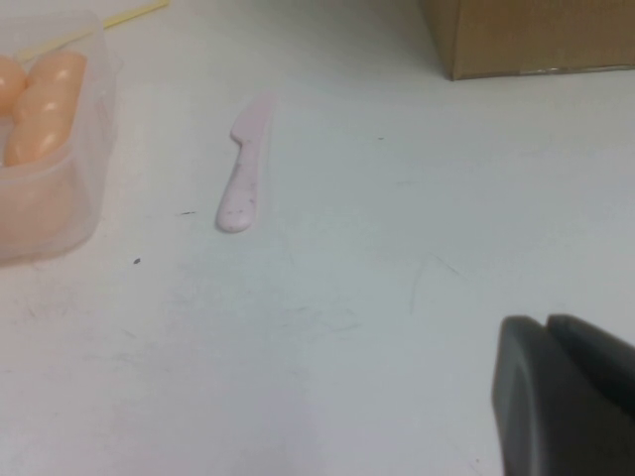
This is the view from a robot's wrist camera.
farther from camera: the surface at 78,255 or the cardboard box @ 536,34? The cardboard box @ 536,34.
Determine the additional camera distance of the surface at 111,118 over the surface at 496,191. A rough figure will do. About 85mm.
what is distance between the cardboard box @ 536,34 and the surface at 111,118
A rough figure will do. About 306mm.
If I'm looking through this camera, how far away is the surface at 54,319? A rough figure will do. About 304mm.
